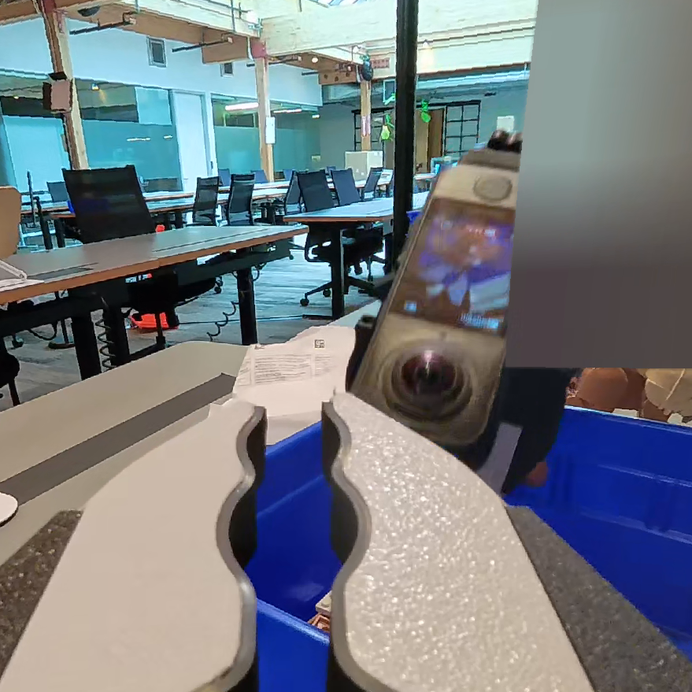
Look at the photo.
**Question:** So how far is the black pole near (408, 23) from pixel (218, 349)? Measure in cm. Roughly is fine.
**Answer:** ~106 cm.

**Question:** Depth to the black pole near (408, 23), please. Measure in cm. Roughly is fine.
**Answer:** ~158 cm.

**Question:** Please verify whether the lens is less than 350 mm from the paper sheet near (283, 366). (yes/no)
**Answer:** No.

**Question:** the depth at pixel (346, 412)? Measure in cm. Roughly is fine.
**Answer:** ~12 cm.

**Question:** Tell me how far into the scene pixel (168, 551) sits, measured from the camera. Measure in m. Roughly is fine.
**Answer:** ~0.08 m.

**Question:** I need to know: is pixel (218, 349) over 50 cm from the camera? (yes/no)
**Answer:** Yes.

